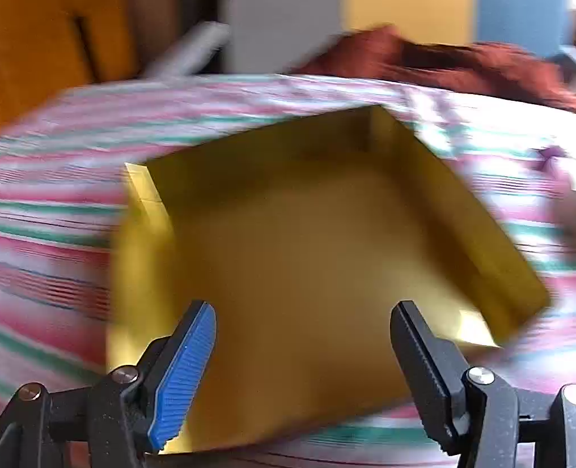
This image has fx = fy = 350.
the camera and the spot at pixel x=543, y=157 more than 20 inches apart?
no
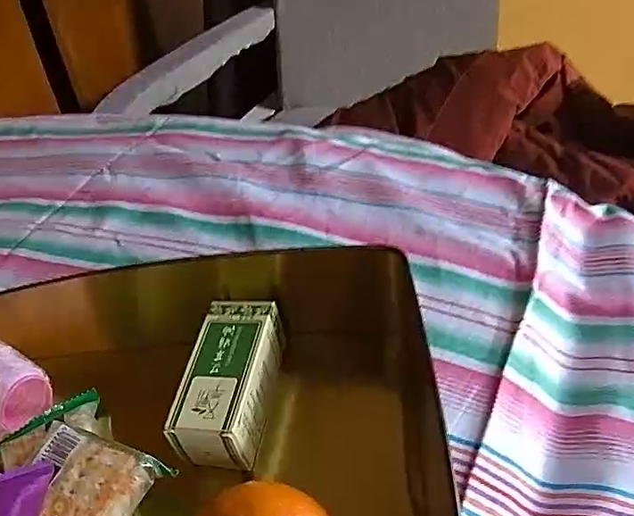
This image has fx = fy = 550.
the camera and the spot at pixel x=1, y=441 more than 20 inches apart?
no
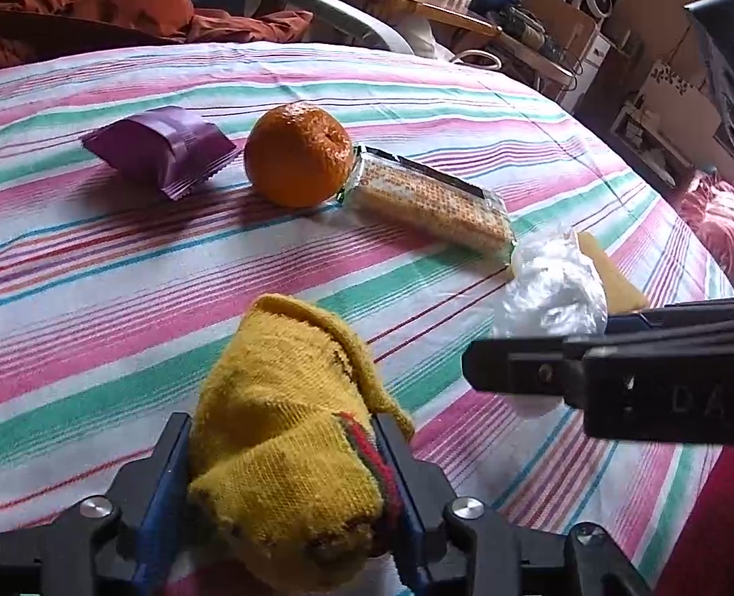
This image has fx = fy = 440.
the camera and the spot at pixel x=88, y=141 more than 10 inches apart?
no
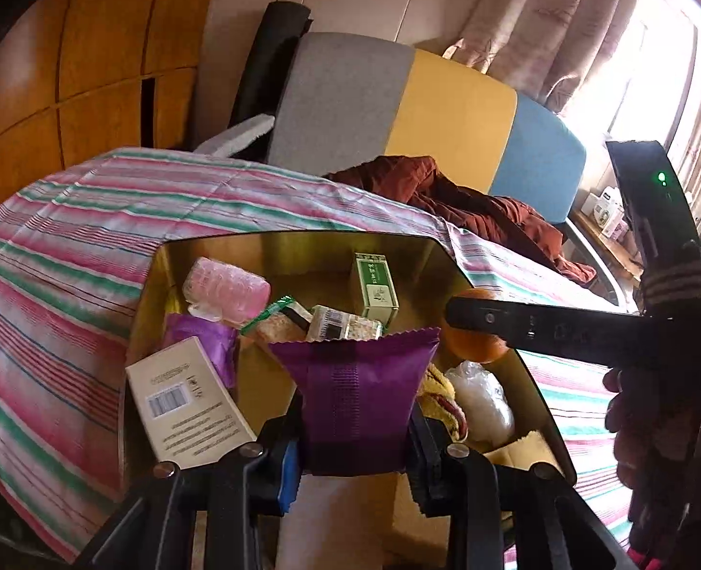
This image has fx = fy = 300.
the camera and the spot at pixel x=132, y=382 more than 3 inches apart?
yes
